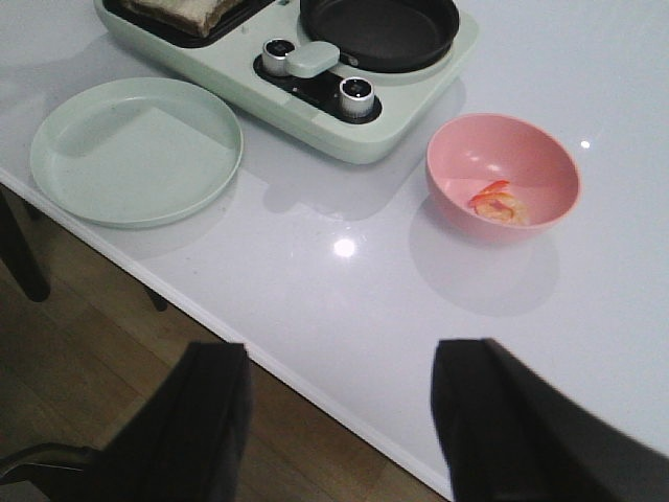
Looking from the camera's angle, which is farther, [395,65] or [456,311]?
[395,65]

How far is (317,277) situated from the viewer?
1.428 ft

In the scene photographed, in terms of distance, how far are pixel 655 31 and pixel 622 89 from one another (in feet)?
0.52

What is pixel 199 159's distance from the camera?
488 millimetres

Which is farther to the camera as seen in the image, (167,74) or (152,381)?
(152,381)

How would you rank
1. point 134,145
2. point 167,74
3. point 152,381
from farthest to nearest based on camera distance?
point 152,381 → point 167,74 → point 134,145

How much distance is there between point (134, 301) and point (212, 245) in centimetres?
88.3

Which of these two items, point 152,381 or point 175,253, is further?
point 152,381

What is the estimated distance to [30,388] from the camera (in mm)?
1102

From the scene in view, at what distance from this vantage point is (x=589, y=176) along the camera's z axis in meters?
0.53

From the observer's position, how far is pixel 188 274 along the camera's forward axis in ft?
1.39

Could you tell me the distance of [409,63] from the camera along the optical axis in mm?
495

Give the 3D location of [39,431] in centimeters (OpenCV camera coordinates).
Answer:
(-59.4, 39.1, 105.6)

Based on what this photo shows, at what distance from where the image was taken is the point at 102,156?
0.48m

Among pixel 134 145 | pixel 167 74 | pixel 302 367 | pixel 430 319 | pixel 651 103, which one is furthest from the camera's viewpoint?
pixel 651 103

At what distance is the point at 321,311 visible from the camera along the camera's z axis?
16.45 inches

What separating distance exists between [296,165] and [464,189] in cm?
16.3

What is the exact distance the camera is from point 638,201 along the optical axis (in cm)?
51.5

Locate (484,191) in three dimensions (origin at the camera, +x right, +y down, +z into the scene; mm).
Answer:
(144, -44, 486)

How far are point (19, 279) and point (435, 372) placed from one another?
1.25m

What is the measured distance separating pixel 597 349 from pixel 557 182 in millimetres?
147

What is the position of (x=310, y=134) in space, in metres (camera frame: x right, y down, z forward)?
(-0.019, -0.095, 0.468)

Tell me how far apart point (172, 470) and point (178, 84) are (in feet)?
1.65
